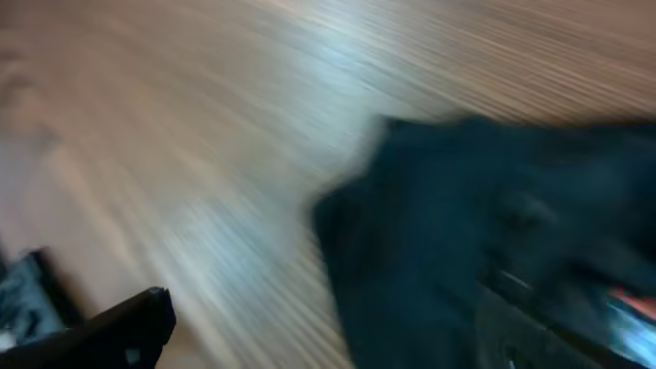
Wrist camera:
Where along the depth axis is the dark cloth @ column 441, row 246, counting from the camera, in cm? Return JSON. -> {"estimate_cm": 19.6}
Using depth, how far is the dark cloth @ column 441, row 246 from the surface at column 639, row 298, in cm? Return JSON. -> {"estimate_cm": 9.1}
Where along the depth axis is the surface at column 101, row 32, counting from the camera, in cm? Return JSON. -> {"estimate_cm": 36.2}
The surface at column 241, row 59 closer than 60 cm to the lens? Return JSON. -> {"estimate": true}
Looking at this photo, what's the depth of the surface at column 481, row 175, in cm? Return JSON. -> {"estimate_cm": 18.9}
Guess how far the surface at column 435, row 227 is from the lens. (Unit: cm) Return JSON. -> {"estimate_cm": 19.8}
